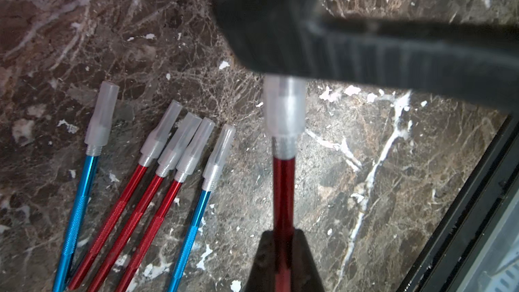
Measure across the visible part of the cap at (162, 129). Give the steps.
Physical size: about 4.9 cm
Endpoints: (142, 165), (178, 102)
Apparent size = sqrt((178 - 142)^2 + (165 - 102)^2) = 73 px
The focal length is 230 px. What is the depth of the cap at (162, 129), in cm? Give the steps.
Distance from the camera = focal length * physical size / apparent size = 230 * 4.9 / 73 = 15.4 cm
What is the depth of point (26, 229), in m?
0.158
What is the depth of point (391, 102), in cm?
21.5
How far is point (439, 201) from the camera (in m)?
0.235
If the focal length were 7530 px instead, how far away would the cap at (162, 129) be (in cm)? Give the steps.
Distance from the camera = focal length * physical size / apparent size = 7530 * 4.9 / 73 = 505.4 cm
